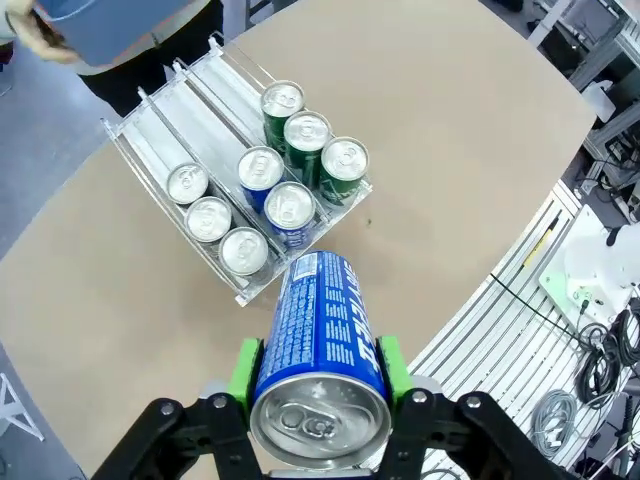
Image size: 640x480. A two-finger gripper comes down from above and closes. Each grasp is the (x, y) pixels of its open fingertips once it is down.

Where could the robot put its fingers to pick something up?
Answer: [[191, 246], [238, 204]]

